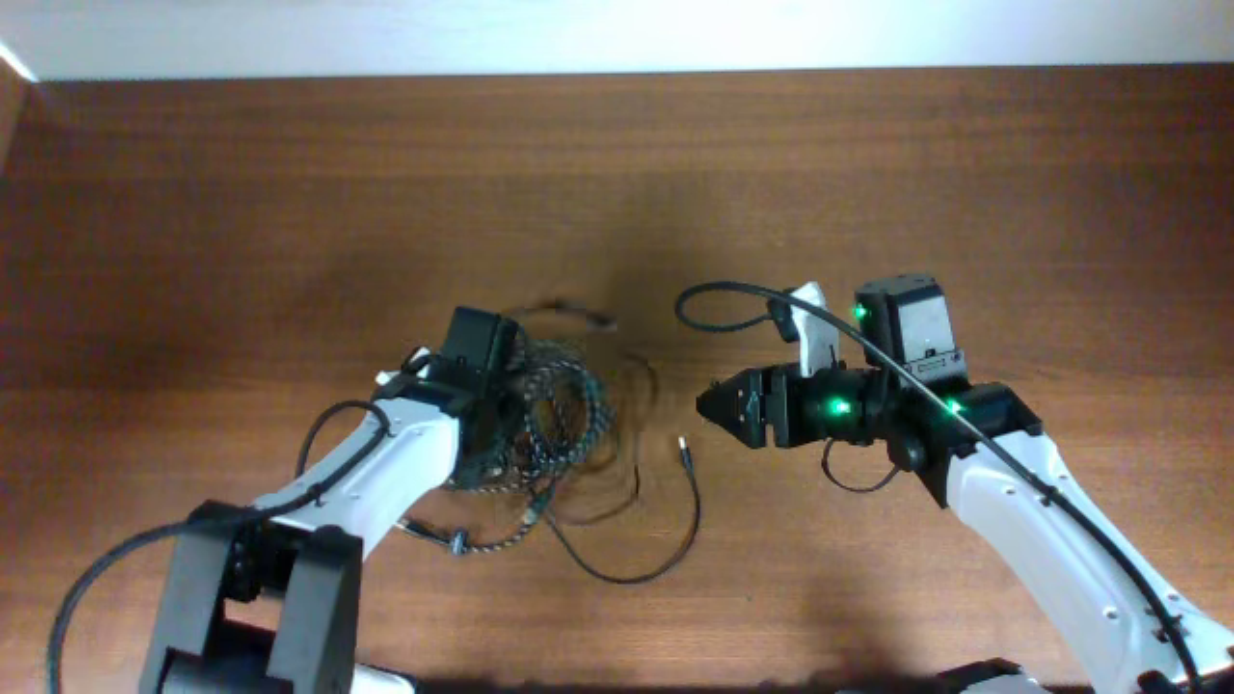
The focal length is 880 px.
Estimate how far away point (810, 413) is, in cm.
71.0
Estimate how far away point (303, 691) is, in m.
0.440
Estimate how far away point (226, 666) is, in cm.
45.1
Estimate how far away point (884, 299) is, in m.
0.639
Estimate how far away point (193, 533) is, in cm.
45.6
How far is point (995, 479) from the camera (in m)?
0.538
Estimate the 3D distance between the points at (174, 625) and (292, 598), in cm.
6.4
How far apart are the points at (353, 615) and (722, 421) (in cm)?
37.3
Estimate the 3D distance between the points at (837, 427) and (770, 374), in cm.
6.7
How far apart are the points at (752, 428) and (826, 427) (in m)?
0.058
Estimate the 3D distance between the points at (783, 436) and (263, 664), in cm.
41.1
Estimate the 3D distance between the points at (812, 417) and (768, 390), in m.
0.041
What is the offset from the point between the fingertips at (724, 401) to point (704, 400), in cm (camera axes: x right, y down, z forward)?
-2.1, -0.4, -3.2
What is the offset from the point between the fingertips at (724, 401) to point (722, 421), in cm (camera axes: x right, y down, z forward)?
-0.7, 1.3, -4.8
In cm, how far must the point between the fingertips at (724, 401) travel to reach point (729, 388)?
6.2
